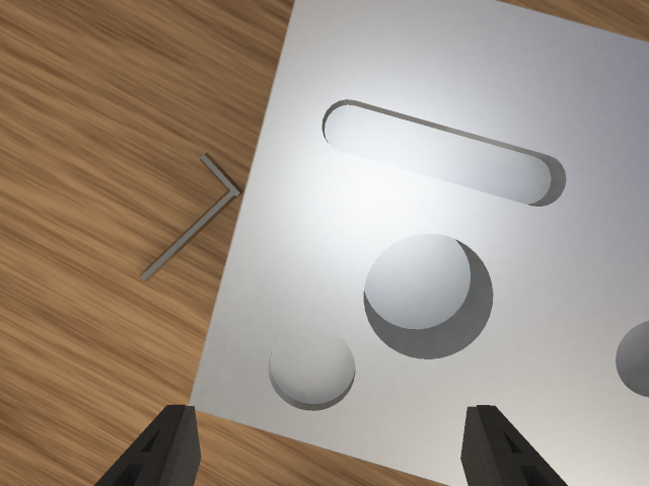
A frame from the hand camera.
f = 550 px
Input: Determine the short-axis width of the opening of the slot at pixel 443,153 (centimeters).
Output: 1.5
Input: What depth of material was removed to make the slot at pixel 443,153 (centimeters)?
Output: 1.3
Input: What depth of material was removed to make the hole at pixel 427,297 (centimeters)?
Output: 3.3
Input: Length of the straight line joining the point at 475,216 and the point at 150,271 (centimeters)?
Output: 13.6
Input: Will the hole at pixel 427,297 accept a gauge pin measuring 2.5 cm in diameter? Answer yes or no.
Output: Yes
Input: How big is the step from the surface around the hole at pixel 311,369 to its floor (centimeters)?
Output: 0.5
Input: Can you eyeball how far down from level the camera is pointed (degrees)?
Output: 82
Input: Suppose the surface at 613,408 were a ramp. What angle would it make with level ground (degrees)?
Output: 0
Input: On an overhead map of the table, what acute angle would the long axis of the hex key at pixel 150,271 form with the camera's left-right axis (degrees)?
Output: 43
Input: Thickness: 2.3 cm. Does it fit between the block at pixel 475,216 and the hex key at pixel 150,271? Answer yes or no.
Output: No
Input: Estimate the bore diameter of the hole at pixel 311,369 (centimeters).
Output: 2.7
